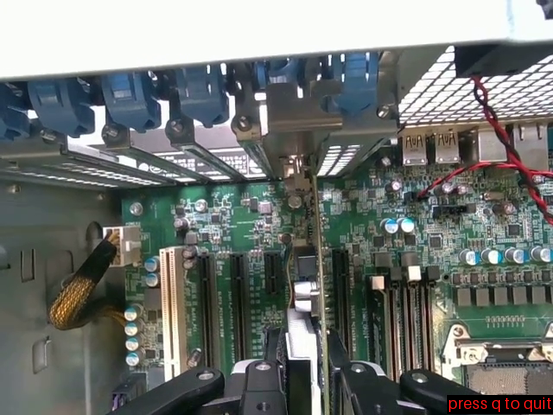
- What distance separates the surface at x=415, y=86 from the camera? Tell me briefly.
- 122 millimetres or so.
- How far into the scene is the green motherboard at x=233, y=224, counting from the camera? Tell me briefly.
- Roughly 212 millimetres from the viewpoint.
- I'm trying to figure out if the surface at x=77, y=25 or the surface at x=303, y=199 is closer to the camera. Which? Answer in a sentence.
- The surface at x=77, y=25 is the nearer one.
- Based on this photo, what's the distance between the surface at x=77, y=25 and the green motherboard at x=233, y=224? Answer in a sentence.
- The distance is about 158 millimetres.
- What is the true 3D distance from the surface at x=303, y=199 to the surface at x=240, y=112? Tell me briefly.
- Around 113 millimetres.
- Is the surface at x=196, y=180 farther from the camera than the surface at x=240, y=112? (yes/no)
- Yes.
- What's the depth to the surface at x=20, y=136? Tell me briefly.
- Roughly 103 millimetres from the viewpoint.
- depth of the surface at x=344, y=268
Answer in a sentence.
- The depth is 199 millimetres.
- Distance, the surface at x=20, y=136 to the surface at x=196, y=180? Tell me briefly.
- 102 millimetres or so.
